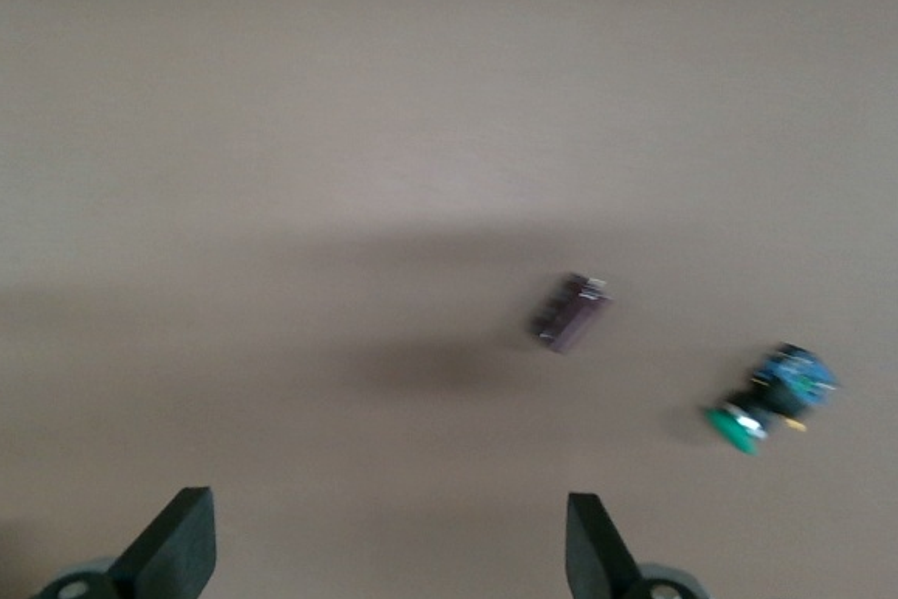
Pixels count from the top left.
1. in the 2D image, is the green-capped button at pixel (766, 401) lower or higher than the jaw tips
higher
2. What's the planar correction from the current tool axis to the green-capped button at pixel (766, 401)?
right: 24 centimeters / down: 5 centimeters
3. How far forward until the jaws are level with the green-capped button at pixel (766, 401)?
24 centimeters
